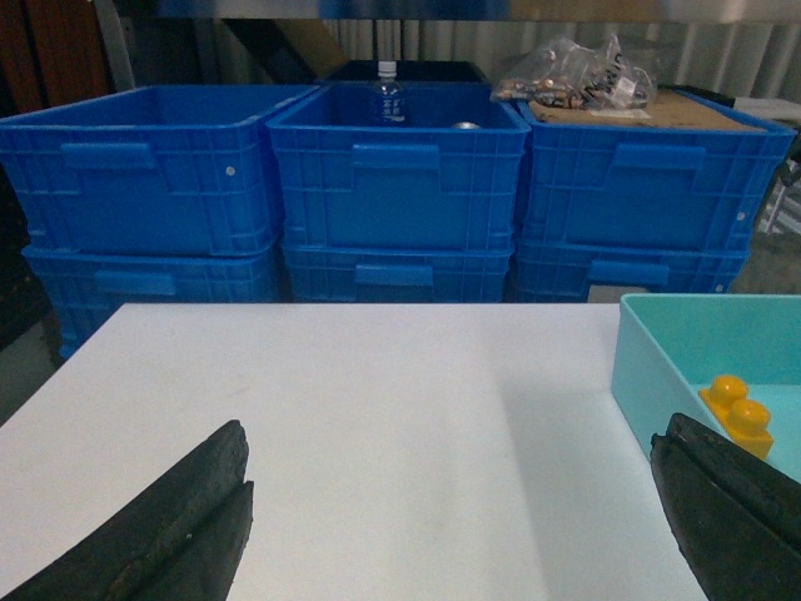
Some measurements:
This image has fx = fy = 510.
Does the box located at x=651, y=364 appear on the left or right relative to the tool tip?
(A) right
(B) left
(A) right
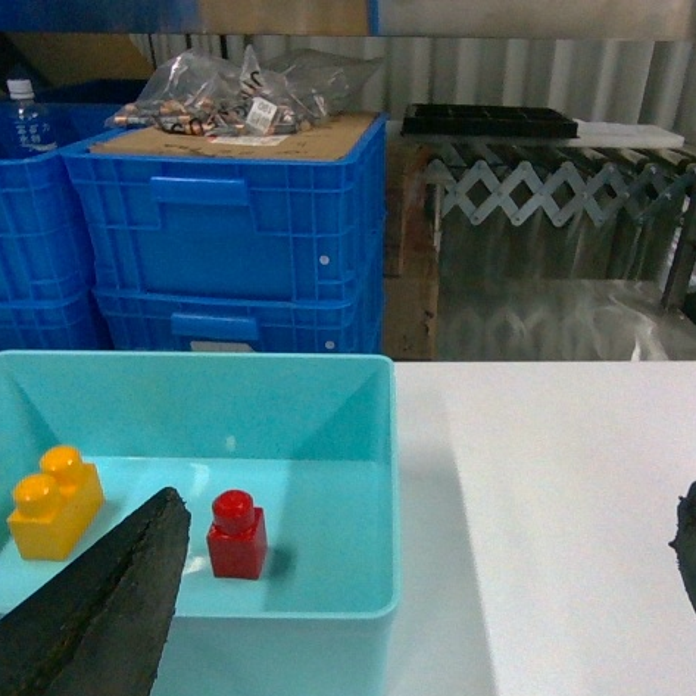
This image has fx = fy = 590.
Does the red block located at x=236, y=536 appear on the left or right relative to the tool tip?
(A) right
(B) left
(B) left
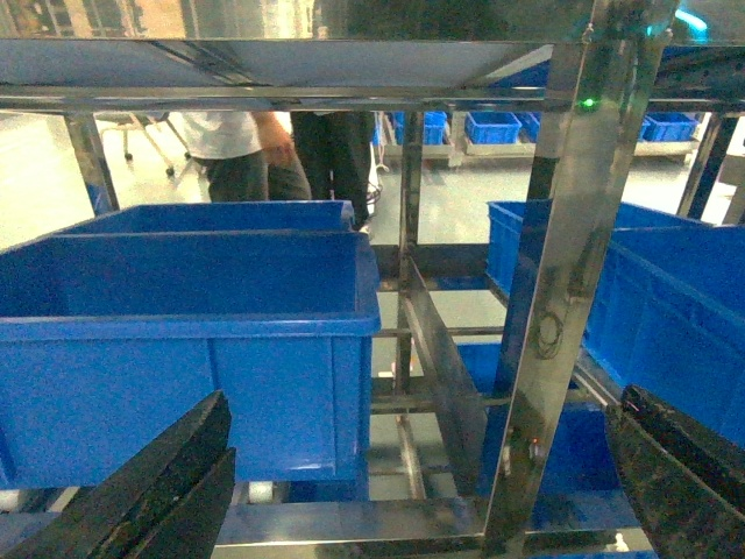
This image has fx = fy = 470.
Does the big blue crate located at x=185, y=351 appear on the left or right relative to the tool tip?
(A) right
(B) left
(B) left
